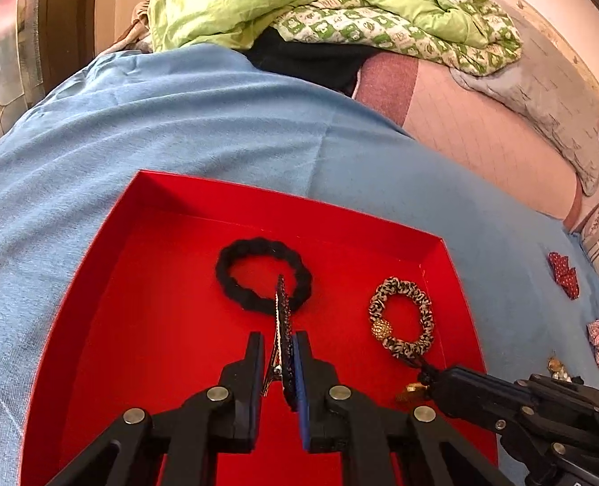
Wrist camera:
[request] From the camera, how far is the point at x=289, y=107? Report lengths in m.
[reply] Approximately 0.366 m.
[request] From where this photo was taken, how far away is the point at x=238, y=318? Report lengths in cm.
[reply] Looks like 14.5 cm.
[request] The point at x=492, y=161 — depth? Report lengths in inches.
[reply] Maybe 20.1 in.
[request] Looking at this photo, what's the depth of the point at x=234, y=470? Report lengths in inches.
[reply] The depth is 3.6 in.
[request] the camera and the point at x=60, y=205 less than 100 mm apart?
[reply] no
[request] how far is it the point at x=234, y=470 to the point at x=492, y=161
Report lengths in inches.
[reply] About 28.1 in.
